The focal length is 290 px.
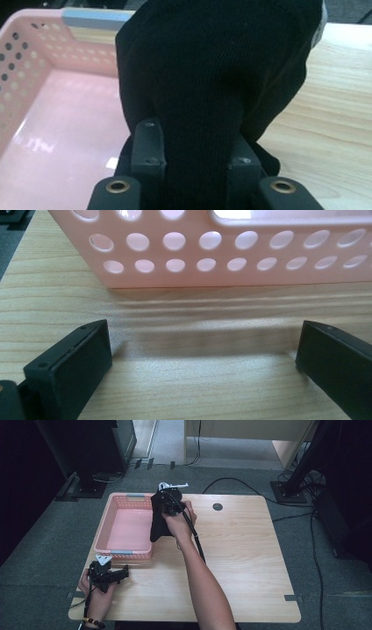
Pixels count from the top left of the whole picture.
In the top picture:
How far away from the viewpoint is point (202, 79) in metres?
0.082

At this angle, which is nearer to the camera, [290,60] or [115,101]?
[290,60]

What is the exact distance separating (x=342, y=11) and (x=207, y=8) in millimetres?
1299

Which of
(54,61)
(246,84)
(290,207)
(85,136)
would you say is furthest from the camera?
(54,61)

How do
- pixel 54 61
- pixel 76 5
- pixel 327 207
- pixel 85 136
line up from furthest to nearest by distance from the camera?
pixel 76 5, pixel 54 61, pixel 85 136, pixel 327 207

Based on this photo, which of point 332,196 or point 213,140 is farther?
point 332,196

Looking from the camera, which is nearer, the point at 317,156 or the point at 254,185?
the point at 254,185

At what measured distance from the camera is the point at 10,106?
305mm

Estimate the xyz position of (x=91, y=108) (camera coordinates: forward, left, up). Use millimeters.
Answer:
(317, 107, -5)

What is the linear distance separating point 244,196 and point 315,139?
0.207 m

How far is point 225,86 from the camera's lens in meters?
0.084

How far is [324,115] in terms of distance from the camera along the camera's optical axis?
0.888 feet

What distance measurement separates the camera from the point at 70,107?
1.061 ft

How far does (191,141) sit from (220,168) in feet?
0.034

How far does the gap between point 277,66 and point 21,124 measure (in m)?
0.319

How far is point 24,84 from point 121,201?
0.314 m

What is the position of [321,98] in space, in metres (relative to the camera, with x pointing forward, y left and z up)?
(0.279, -0.124, 0.006)

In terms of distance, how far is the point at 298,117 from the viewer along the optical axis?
10.78 inches

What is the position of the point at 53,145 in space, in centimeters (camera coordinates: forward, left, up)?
(30.1, 14.6, -4.5)

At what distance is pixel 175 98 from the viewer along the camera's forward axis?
82mm

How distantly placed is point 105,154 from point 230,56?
23.1cm

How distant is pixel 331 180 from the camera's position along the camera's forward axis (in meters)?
0.242

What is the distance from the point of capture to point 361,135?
0.839 feet
